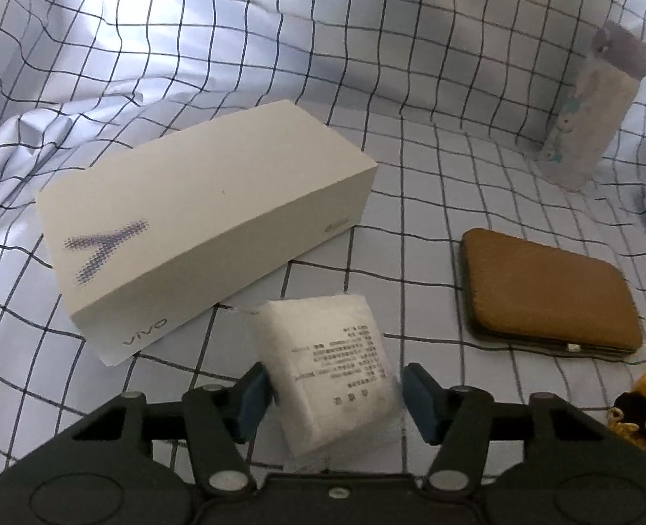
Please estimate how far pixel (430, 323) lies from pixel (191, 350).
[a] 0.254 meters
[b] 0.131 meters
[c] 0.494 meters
b
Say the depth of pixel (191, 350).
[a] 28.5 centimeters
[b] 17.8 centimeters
b
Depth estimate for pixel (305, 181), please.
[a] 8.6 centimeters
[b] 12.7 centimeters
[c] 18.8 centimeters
c
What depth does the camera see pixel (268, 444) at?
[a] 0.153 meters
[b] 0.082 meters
a
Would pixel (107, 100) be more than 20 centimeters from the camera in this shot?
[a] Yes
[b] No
a
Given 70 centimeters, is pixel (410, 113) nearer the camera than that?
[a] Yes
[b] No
a
